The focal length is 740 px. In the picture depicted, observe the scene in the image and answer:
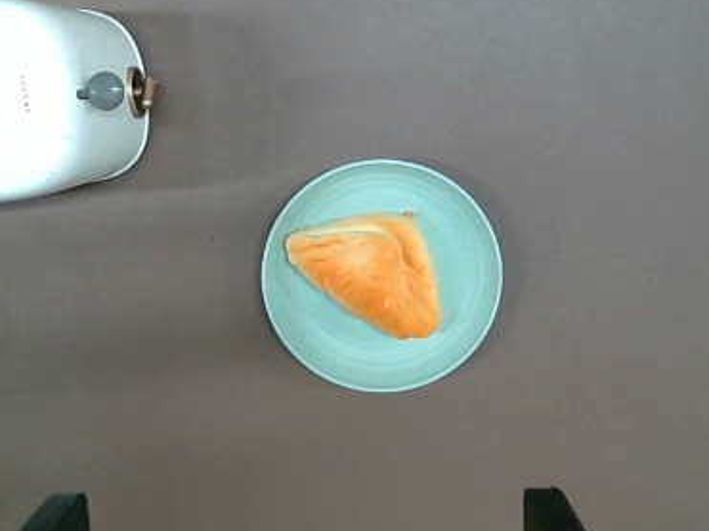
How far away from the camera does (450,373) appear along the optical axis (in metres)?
0.652

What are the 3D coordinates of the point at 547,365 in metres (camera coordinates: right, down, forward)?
(0.169, 0.087, 0.648)

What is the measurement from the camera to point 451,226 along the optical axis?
615 mm

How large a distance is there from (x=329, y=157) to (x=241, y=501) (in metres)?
0.326

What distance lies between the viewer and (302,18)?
1.925ft

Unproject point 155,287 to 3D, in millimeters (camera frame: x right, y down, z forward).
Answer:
(-172, 19, 641)

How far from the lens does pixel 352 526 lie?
689 millimetres

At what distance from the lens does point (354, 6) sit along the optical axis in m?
0.584

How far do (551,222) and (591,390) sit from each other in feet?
0.513

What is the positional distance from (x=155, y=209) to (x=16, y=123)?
0.603 feet

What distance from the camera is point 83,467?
0.682 m

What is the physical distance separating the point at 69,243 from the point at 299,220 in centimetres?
20.0

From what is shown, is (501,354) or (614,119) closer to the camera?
(614,119)

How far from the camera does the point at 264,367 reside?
2.151 feet

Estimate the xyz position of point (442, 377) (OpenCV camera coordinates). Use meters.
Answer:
(0.075, 0.095, 0.635)

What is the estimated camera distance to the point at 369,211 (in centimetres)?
61.7

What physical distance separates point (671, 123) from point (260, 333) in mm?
389

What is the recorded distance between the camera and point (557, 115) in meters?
0.599

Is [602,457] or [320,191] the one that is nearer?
[320,191]

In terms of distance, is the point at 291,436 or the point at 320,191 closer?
the point at 320,191

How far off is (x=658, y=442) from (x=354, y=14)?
45.9 cm
